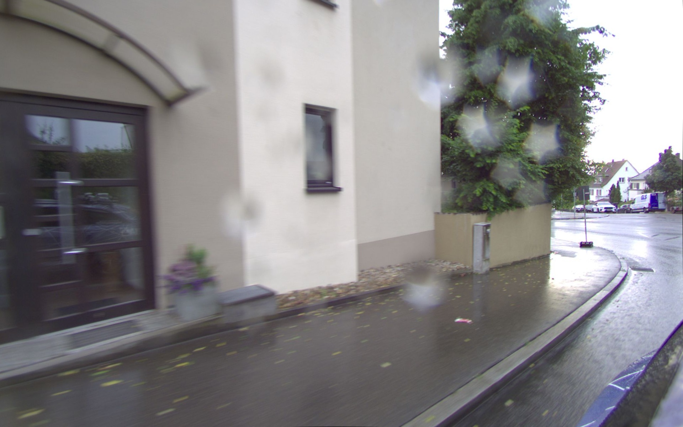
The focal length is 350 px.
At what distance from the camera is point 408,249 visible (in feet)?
25.9

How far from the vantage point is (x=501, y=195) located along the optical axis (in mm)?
8272

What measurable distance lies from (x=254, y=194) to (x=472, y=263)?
18.1 feet

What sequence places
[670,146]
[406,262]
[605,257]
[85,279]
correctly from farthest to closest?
[670,146] > [605,257] > [406,262] > [85,279]

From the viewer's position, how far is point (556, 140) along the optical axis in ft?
35.1

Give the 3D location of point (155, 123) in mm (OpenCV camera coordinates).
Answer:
(-1964, -898, 3820)

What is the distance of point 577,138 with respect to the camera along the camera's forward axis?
1039 cm

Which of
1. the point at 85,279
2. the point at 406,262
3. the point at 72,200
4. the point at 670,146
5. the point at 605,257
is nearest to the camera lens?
the point at 72,200

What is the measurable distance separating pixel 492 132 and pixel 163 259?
23.1ft

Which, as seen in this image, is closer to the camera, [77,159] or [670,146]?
[77,159]

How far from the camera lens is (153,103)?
3.79 m

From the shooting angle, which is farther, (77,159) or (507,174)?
(507,174)

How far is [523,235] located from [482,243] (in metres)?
2.98

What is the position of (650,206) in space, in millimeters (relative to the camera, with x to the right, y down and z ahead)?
(40946, -377, 46115)

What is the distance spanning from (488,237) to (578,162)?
5212 mm

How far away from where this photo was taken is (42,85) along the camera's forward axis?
3.17 metres

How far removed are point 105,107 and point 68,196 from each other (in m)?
0.94

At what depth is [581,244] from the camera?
16.3m

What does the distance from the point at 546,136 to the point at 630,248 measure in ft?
27.9

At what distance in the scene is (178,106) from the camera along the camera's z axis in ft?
13.0

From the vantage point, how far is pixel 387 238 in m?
7.35

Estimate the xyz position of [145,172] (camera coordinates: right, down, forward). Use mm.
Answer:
(-2119, -399, 3910)

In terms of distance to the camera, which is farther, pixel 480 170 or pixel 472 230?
pixel 480 170
